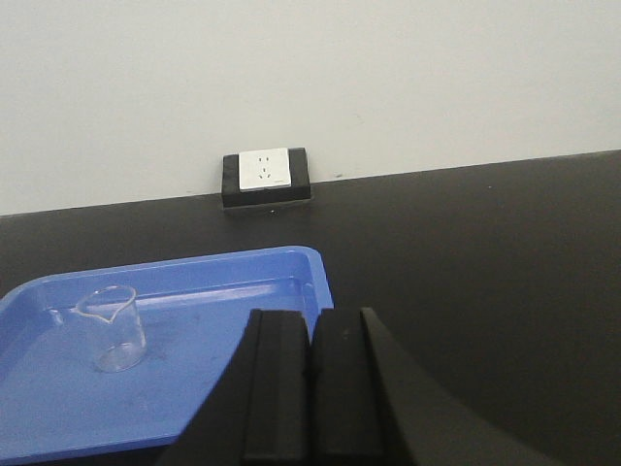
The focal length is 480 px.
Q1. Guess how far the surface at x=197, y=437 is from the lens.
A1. 73 millimetres

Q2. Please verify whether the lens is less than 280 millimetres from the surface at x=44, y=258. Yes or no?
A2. no

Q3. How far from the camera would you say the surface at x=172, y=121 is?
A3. 830 millimetres

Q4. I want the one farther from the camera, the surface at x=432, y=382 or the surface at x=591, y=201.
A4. the surface at x=591, y=201

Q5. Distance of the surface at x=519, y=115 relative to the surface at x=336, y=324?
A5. 851 millimetres

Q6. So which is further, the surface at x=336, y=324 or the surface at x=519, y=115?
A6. the surface at x=519, y=115

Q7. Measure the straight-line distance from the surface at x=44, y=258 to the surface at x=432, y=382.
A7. 696 millimetres

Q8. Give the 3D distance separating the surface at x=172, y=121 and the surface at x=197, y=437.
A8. 812 millimetres

